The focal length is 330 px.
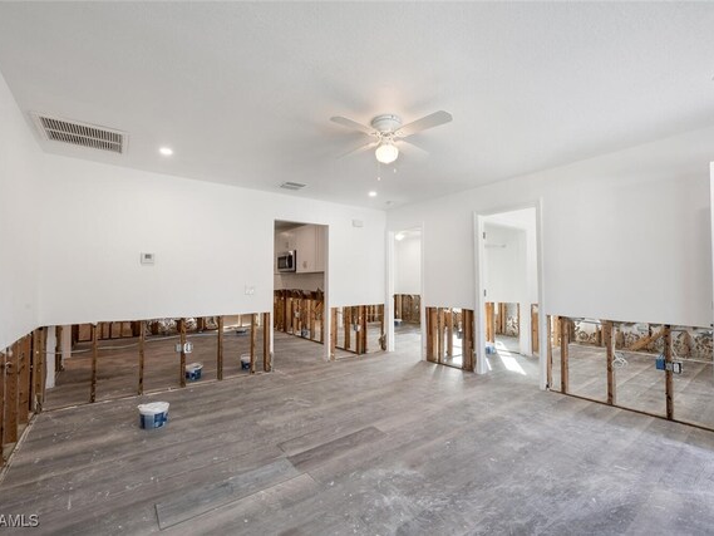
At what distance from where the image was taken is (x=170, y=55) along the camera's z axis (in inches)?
76.2

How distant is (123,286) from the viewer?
12.7 feet

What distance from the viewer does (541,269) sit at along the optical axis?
13.0 ft

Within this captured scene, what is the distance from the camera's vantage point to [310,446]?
104 inches

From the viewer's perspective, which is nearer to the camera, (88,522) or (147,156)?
(88,522)

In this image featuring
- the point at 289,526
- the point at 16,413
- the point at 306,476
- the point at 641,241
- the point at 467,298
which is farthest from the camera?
the point at 467,298

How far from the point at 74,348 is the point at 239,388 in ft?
14.5

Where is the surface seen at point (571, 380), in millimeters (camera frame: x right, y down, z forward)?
(2729, 1436, 4215)

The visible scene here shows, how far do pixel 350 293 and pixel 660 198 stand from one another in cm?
418

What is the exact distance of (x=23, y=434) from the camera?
9.24ft

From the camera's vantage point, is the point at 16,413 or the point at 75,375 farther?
the point at 75,375

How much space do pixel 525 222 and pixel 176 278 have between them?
5.55m

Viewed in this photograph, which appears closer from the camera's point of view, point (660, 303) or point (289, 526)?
point (289, 526)

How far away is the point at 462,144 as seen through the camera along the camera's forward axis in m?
3.21

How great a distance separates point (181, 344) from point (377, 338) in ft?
14.1

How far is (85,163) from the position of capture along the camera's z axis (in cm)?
365

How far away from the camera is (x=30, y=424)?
302 cm

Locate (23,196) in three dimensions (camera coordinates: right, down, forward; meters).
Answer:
(-2.81, -0.60, 2.74)

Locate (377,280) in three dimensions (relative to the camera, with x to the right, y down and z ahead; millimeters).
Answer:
(375, 235, 6199)

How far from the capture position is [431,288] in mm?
5427

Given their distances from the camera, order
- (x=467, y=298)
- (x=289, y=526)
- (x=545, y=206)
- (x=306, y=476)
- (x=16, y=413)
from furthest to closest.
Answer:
(x=467, y=298), (x=545, y=206), (x=16, y=413), (x=306, y=476), (x=289, y=526)

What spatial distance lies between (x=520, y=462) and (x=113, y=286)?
4.43 m

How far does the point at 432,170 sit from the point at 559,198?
59.2 inches
